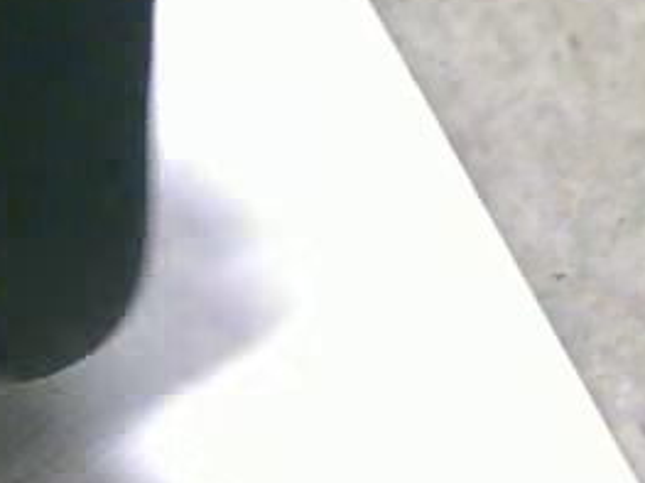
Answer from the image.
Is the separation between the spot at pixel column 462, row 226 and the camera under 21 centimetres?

no

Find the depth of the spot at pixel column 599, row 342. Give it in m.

Roughly 0.510 metres.

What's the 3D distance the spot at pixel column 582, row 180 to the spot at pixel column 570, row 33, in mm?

Close to 77 millimetres.

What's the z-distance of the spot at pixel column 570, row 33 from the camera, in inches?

The depth is 19.0 inches.

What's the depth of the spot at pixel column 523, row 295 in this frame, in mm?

About 500 millimetres.

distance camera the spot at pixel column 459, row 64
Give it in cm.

Its depth is about 50.9 centimetres.

